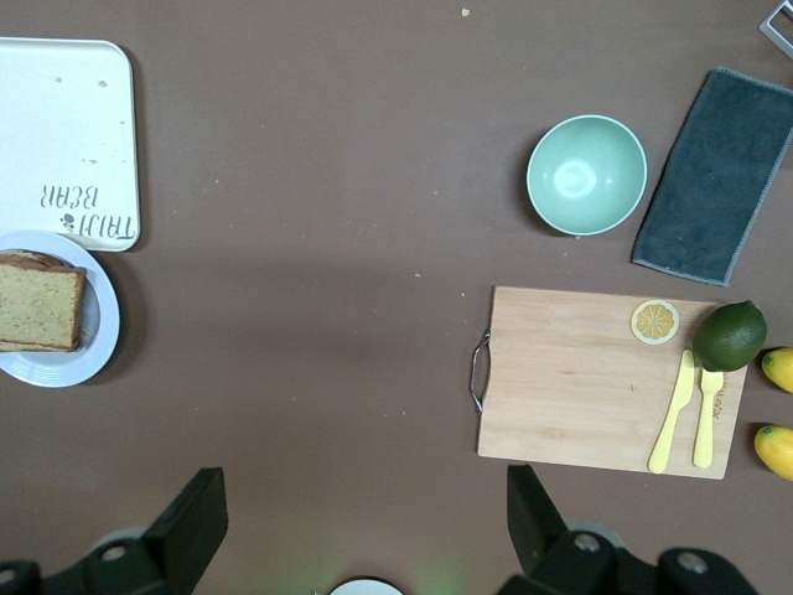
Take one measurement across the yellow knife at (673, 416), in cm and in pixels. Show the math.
Physical span ≈ 16.5 cm
Opposite edges: (656, 473), (693, 356)
Apparent span = √((693 - 656)² + (473 - 356)²) = 123 px
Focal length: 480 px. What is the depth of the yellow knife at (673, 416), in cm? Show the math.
Distance from the camera = focal length × physical span / apparent span = 480 × 16.5 / 123 = 64.4 cm
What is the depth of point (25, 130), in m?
0.637
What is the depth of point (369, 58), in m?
0.584
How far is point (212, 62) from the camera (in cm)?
60.1
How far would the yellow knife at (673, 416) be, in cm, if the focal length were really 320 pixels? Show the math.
Distance from the camera = focal length × physical span / apparent span = 320 × 16.5 / 123 = 42.9 cm
